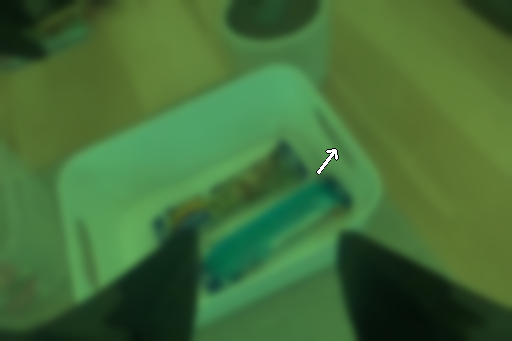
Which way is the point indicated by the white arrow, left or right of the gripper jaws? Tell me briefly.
Right for the point indicated by the white arrow.

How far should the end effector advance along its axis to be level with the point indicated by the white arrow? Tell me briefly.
About 18.1 centimeters, forward only.

